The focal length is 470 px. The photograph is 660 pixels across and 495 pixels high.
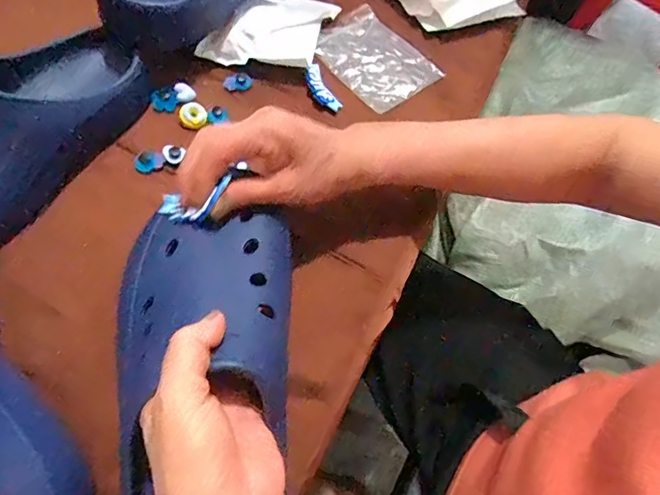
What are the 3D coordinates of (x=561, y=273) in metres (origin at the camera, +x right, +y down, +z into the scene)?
(0.355, 0.040, 0.719)

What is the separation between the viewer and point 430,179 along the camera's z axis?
366mm

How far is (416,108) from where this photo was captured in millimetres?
450

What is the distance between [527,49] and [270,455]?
0.96 metres

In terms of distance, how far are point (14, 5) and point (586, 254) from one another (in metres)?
0.80

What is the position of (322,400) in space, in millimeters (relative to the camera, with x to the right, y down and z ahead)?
(-5, 113, 347)

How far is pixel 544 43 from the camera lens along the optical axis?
3.110ft

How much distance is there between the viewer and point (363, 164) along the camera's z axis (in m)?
0.34

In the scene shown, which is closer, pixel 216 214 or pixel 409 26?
pixel 216 214

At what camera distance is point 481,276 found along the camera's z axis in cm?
72.9

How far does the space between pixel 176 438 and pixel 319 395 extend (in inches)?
6.08

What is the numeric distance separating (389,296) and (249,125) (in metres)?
0.18

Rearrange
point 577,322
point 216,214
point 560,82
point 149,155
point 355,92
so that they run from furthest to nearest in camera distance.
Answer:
point 560,82
point 577,322
point 355,92
point 149,155
point 216,214

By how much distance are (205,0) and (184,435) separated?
0.39 meters

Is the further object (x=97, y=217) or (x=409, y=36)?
(x=409, y=36)

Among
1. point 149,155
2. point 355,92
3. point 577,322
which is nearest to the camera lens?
point 149,155

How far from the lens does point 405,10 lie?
1.653 feet

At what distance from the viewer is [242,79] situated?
1.467 ft

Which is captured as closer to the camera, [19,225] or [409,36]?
[19,225]

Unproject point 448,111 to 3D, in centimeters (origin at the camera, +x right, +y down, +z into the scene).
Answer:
(11.7, -13.4, 45.9)

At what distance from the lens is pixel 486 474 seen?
14.56 inches

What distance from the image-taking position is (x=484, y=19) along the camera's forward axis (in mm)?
499

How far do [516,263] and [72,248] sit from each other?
0.60 m
